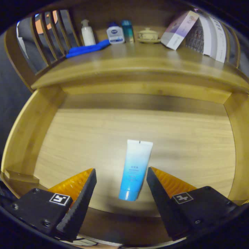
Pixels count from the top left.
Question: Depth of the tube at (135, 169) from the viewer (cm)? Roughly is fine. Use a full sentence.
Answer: From the lens, the tube at (135, 169) is about 16 cm away.

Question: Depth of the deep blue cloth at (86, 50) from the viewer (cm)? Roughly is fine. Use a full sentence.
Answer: From the lens, the deep blue cloth at (86, 50) is about 27 cm away.

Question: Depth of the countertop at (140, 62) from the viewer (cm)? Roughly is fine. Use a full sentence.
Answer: From the lens, the countertop at (140, 62) is about 16 cm away.

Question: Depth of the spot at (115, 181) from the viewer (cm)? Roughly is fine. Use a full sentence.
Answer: From the lens, the spot at (115, 181) is about 17 cm away.

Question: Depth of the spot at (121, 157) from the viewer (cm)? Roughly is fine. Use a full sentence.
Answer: From the lens, the spot at (121, 157) is about 20 cm away.

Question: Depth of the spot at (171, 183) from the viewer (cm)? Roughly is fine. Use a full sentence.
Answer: From the lens, the spot at (171, 183) is about 9 cm away.

